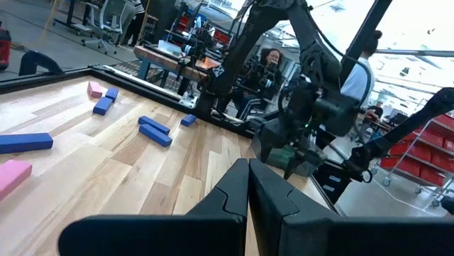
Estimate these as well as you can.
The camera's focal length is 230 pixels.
How far are the pincers' tips from the pink block near <16, 169> in m?

About 0.311 meters from the pink block near <16, 169>.

